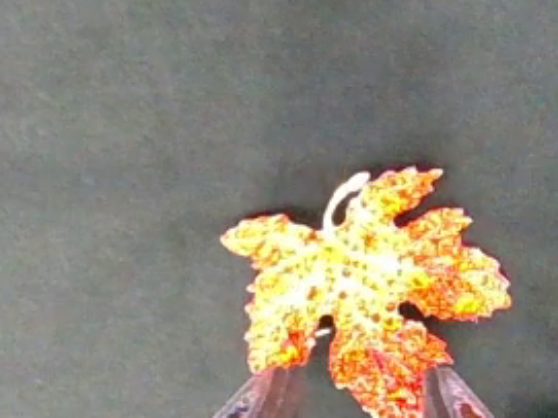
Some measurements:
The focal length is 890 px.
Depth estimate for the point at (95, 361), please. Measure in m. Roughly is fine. 0.17 m
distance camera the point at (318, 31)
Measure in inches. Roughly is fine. 6 in
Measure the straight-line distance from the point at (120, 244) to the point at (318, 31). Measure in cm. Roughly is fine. 5 cm
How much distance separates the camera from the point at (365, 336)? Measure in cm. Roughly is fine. 15 cm
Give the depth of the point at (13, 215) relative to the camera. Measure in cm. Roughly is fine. 16 cm
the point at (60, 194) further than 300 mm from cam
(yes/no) no
